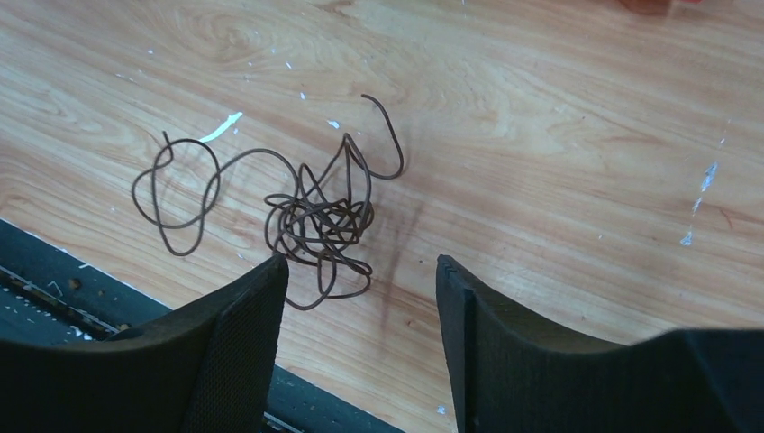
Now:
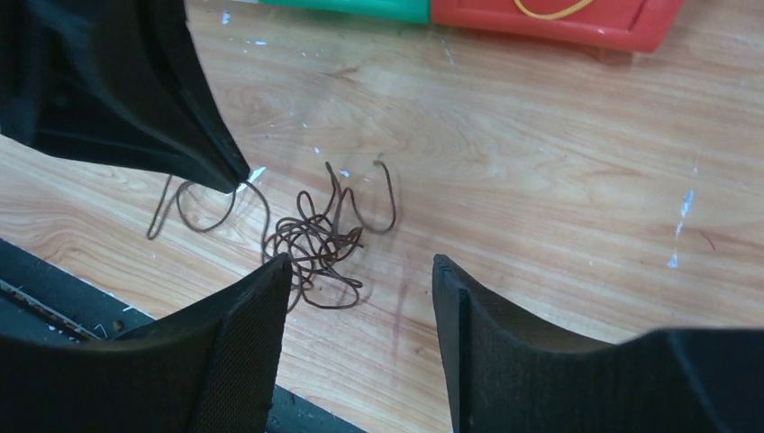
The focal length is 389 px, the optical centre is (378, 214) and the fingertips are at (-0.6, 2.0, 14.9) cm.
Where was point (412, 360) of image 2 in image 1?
[402, 333]
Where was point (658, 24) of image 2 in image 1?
out of view
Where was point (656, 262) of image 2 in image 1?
[669, 239]
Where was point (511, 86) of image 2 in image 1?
[529, 33]
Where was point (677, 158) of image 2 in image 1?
[705, 126]
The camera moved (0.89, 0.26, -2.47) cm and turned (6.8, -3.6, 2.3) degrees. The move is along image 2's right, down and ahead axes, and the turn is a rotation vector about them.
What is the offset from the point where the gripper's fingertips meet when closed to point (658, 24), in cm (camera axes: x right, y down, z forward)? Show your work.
Same point in image 1: out of view, so can't triangulate
Estimated depth ≈ 18.5 cm
Right of the camera ≈ 13.5 cm
Down from the camera ≈ -9.1 cm
From the fingertips = (right, down, depth) − fingertips = (13.5, -9.1, 18.5) − (-0.6, 2.0, 14.9) = (14.1, -11.1, 3.6) cm
If I closed now, would that point be between the fingertips? no
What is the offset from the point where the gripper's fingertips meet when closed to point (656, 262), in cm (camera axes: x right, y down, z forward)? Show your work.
Same point in image 1: (669, 239)
Lens distortion: small
Without the rotation = (669, 239) rotated by (-6.8, 3.6, -2.3) degrees = (715, 275)
Shift in x = 715 − 656 = 59 px
Pixels from centre = 715 − 378 = 337 px
Depth = (focal length × move right − pixels from centre × move ahead) / shift = (389 × 0.89 − 337 × (-2.47)) / 59 = (346.21 − (-832.39)) / 59 = 1178.6 / 59 = 20.0 cm
Right of the camera ≈ 14.5 cm
Down from the camera ≈ 2.5 cm
From the fingertips = (right, down, depth) − fingertips = (14.5, 2.5, 20.0) − (-0.6, 2.0, 14.9) = (15.1, 0.5, 5.1) cm
If I closed now, would that point be between the fingertips? no
